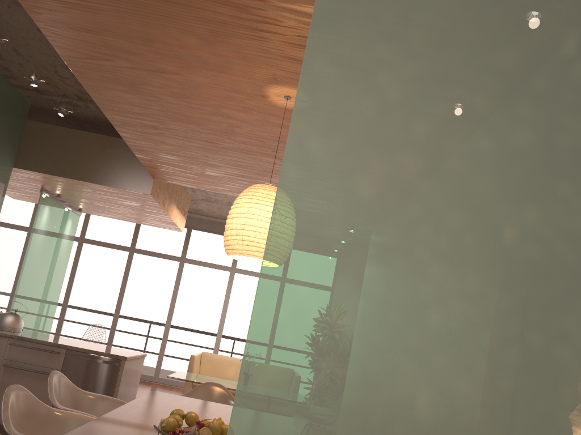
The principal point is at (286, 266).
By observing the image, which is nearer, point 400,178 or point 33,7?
point 400,178

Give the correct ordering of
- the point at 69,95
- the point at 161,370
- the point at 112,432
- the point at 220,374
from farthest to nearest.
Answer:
the point at 161,370 → the point at 220,374 → the point at 69,95 → the point at 112,432

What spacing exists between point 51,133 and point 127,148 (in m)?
0.87

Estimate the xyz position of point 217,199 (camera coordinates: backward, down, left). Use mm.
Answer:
(-8493, -1128, 1174)

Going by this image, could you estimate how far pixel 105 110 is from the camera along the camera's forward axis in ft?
12.6

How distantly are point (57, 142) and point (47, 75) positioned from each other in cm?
94

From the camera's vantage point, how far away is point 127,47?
2.84m

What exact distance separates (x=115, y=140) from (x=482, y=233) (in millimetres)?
6006

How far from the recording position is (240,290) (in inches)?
390

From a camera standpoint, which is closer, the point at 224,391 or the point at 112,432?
the point at 112,432

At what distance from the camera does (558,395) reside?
18 cm

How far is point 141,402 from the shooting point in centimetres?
304

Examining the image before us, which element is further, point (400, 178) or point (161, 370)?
point (161, 370)

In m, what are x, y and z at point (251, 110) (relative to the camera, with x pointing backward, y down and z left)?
(-3.34, -1.04, 0.23)

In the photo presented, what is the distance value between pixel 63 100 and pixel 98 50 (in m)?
2.88

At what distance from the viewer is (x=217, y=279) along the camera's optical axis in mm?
9916

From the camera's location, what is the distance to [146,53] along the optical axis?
113 inches

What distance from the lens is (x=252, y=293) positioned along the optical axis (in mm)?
9907

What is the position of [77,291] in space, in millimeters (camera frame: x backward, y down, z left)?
(-9792, 497, 4095)

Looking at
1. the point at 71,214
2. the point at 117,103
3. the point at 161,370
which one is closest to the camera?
the point at 117,103

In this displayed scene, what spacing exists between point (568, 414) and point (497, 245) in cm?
7

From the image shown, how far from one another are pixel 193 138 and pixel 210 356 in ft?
17.0

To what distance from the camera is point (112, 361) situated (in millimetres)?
4653
